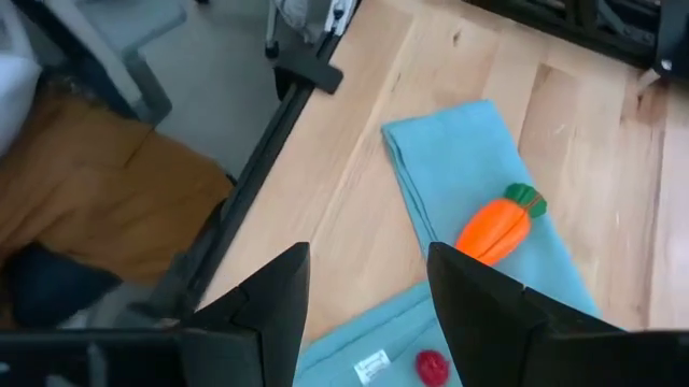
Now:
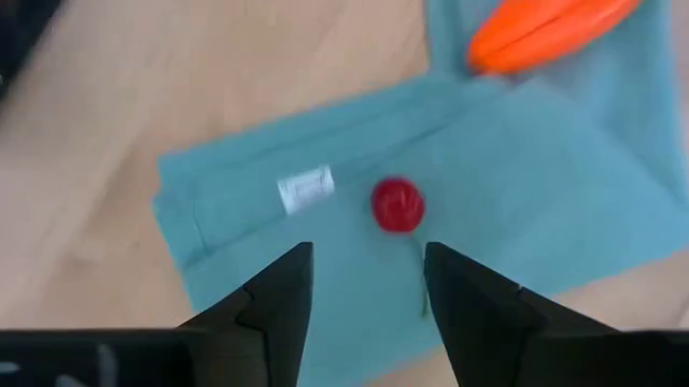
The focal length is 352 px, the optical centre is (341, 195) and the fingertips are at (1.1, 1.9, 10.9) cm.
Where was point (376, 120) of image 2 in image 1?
[406, 312]
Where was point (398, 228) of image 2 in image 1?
[436, 382]
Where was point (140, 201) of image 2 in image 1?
out of view
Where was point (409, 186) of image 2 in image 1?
[438, 354]
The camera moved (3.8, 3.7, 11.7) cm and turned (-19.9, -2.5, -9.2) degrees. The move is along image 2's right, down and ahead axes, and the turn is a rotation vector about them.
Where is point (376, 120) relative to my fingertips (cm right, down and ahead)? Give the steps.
Same point in image 1: (406, 312)
Lens distortion: small
Without the rotation = (406, 312) rotated by (19.9, 2.5, 9.2) degrees = (409, 196)
Parallax in y = 196 - 120 = 76 px
Pixels from centre = 196 - 195 = 1 px
Depth = (focal length × move down - pixels from centre × move ahead) / parallax = (352 × 3.7 - 1 × 11.7) / 76 = (1302.4 - 11.7) / 76 = 1290.7 / 76 = 17.0 cm
Right of the camera = (x - centre x) × depth / focal length = (376 - 341) × 17.0 / 352 = 1.7 cm
Down from the camera = (y - centre y) × depth / focal length = (120 - 195) × 17.0 / 352 = -3.6 cm
Offset = (right, down, depth) - fingertips = (1.7, -3.6, 17.0) - (1.1, 1.9, 10.9) = (0.6, -5.5, 6.1) cm
Is that point where the fingertips would close? no
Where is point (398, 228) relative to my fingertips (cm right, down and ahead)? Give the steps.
Same point in image 1: (436, 382)
Lens distortion: small, but the parallax is too slight for a reliable depth
Depth ≈ 15.4 cm
Right of the camera = (x - centre x) × depth / focal length = (398 - 341) × 15.4 / 352 = 2.5 cm
Down from the camera = (y - centre y) × depth / focal length = (228 - 195) × 15.4 / 352 = 1.4 cm
Offset = (right, down, depth) - fingertips = (2.5, 1.4, 15.4) - (1.1, 1.9, 10.9) = (1.4, -0.5, 4.5) cm
Is that point where the fingertips would close? no
